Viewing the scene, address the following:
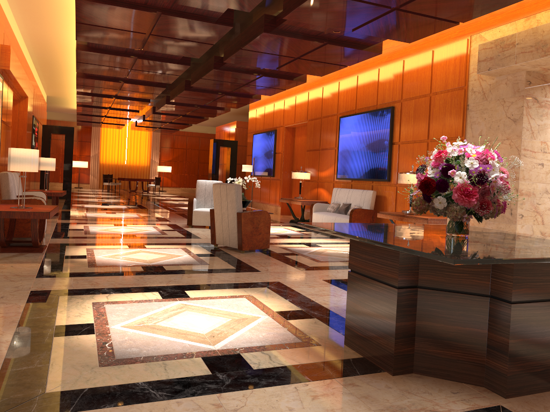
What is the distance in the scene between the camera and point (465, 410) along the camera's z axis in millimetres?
2266

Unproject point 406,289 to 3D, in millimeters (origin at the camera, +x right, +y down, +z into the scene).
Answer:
(733, 573, 2646)

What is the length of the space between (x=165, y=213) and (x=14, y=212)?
7149 mm

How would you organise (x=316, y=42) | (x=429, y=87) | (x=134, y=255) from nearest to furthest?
(x=134, y=255)
(x=316, y=42)
(x=429, y=87)

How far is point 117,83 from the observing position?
477 inches

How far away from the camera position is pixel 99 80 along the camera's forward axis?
38.7 ft

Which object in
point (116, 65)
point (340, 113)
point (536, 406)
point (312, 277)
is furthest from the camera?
point (340, 113)

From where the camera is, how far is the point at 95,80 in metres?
11.8

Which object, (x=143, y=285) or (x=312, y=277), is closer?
(x=143, y=285)

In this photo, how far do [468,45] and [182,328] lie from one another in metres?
6.50

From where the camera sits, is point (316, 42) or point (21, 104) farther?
point (21, 104)

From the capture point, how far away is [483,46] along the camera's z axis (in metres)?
6.80

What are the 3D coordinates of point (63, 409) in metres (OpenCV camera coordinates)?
(-0.92, 0.97, 2.08)

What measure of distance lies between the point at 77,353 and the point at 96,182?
26345 mm

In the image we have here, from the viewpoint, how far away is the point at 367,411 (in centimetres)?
220

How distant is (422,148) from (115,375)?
7.04m

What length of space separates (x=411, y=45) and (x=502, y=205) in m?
6.51

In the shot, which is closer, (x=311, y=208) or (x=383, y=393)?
(x=383, y=393)

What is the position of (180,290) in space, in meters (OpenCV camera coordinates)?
(-0.86, 0.94, 4.33)

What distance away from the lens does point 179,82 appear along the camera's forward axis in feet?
52.9

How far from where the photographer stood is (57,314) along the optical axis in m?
3.44

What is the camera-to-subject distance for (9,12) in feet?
30.7

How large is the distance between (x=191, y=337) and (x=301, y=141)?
11034 millimetres
